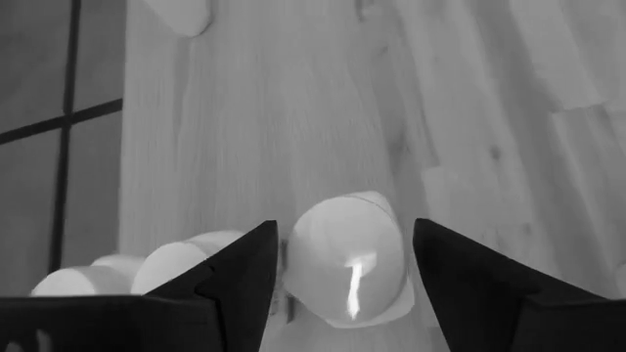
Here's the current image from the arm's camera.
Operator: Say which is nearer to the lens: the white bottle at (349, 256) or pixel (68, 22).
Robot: The white bottle at (349, 256) and pixel (68, 22) differ in depth, and the closer of them is the white bottle at (349, 256).
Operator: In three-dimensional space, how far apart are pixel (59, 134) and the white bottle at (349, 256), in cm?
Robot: The straight-line distance between pixel (59, 134) and the white bottle at (349, 256) is 210.6 centimetres.
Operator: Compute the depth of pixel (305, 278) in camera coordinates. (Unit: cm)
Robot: As far as I can tell, pixel (305, 278) is 10.2 centimetres from the camera.
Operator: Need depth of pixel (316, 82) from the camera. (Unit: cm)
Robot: The camera sees pixel (316, 82) at a depth of 21.1 centimetres.
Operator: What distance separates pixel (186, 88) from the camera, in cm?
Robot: The distance from the camera to pixel (186, 88) is 24.0 centimetres.
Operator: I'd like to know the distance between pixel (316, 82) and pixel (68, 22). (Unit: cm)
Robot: Measured point to point, pixel (316, 82) and pixel (68, 22) are 239.1 centimetres apart.
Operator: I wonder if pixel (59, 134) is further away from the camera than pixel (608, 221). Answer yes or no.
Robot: yes
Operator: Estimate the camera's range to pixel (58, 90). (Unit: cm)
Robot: Pixel (58, 90) lies at roughly 174.8 centimetres from the camera.
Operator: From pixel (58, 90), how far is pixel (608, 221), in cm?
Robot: Pixel (58, 90) and pixel (608, 221) are 230.7 centimetres apart.
